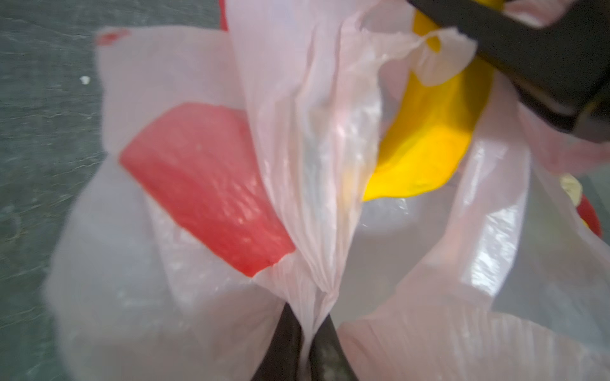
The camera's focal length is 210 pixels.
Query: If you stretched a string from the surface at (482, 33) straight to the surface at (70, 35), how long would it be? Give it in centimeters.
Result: 36.9 cm.
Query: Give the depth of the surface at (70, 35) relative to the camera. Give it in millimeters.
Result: 233 mm.
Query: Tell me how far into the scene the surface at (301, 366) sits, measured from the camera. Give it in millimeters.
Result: 66 mm.
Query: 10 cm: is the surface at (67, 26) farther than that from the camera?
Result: Yep.
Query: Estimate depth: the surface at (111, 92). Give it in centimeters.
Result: 22.5 cm.
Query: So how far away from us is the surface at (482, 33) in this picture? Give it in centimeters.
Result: 6.7 cm.
